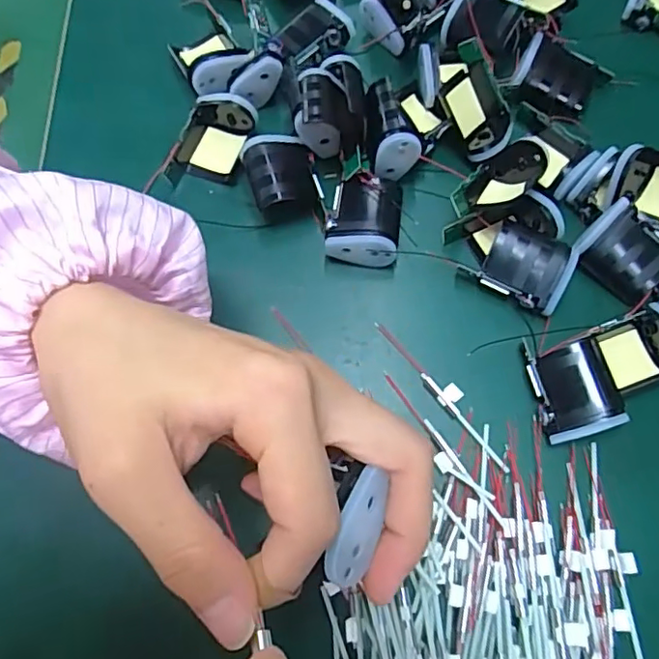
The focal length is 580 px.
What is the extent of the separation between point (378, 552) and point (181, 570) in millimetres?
61

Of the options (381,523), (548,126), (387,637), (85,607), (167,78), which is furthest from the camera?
(167,78)

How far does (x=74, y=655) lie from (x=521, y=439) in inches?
8.81

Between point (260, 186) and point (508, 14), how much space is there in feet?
0.551

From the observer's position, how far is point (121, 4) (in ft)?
1.204

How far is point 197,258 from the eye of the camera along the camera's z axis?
21.9cm

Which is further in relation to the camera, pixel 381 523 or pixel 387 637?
pixel 387 637

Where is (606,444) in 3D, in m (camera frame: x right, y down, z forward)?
(0.132, 0.055, 0.267)

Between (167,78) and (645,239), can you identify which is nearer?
(645,239)

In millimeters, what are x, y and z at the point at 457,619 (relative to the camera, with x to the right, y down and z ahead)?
(54, 123, 240)

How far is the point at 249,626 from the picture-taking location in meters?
0.153

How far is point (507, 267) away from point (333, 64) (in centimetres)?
13.8

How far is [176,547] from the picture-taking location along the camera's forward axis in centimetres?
14.9

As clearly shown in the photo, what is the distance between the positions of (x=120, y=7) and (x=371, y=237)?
0.752 ft

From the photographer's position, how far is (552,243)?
0.916 feet

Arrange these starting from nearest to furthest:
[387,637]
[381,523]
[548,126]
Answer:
[381,523]
[387,637]
[548,126]

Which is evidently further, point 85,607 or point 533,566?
point 85,607

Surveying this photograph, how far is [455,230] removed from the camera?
30.3cm

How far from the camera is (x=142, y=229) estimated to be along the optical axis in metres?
0.206

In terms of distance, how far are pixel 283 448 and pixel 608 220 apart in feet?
0.695

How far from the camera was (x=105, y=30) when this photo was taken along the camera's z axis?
0.368m

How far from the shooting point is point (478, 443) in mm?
266

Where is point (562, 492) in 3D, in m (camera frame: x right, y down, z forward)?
(0.108, 0.075, 0.260)
